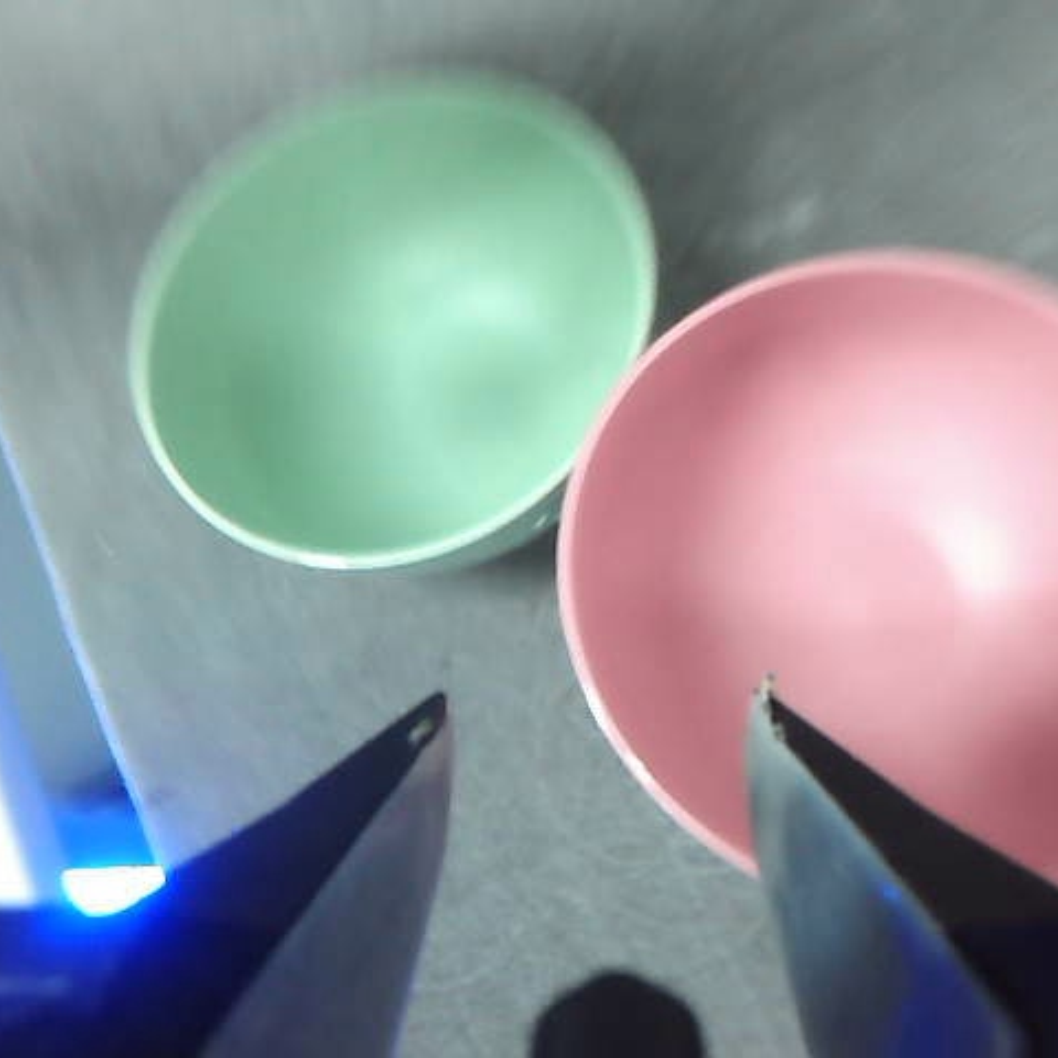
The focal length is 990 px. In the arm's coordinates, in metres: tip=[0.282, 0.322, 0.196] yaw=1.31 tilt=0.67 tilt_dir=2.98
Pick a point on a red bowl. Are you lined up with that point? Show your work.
Red bowl: pixel (915, 554)
Spot straight below the gripper: (626, 758)
Offset right in the picture ≈ 0.082 m
Offset up in the picture ≈ 0.064 m
Picture right, in the arm's axes = (cos(yaw), sin(yaw)) = (cos(1.31), sin(1.31)) = (0.258, 0.966)
Picture up, in the arm's axes = (-sin(yaw), cos(yaw)) = (-0.966, 0.258)
Move = offset right * picture right + offset up * picture up = 0.082 * (0.258, 0.966) + 0.064 * (-0.966, 0.258) = (-0.041, 0.096) m
Goal = tip + move = (0.282, 0.322) + (-0.041, 0.096) = (0.241, 0.418) m
Length of the move = sqrt((-0.041)^2 + 0.096^2) = 0.104 m
Lined up (within 0.02 m)? 0.104 >= 0.02, so no
